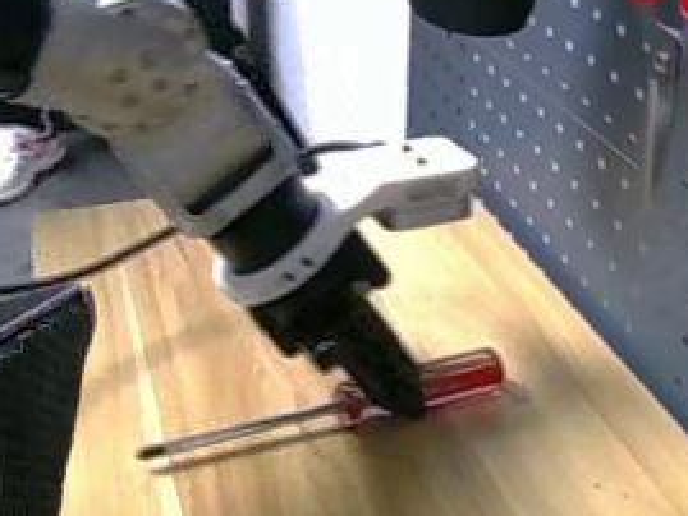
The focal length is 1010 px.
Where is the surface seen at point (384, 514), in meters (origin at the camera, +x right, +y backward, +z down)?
(0.017, -0.427, 0.109)

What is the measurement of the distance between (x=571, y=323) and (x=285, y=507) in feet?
0.674

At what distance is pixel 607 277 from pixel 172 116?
0.897 ft

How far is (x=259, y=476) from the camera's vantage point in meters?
0.446

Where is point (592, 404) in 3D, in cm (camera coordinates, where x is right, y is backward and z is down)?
(12.0, -48.8, 7.2)

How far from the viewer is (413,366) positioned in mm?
476

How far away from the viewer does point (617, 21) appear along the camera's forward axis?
1.600 feet

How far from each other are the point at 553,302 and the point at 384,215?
16.9 cm

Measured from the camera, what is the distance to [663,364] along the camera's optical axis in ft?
1.643

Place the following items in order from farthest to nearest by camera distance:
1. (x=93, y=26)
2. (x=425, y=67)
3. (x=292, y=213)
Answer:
(x=425, y=67)
(x=292, y=213)
(x=93, y=26)

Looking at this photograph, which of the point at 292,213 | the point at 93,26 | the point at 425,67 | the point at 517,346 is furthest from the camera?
the point at 425,67

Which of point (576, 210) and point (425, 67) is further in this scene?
point (425, 67)

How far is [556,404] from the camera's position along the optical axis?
488mm

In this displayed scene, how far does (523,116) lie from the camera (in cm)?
61.7

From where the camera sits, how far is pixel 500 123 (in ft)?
2.141

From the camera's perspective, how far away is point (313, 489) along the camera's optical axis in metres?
0.440

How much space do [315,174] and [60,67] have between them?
12.7 cm

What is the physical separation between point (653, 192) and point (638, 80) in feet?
0.181

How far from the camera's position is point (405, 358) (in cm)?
47.2

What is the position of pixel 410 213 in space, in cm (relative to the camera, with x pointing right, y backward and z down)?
(2.9, -44.0, -2.0)

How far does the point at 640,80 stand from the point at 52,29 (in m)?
0.280

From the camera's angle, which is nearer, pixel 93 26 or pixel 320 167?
pixel 93 26

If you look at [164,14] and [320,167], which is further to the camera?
[320,167]
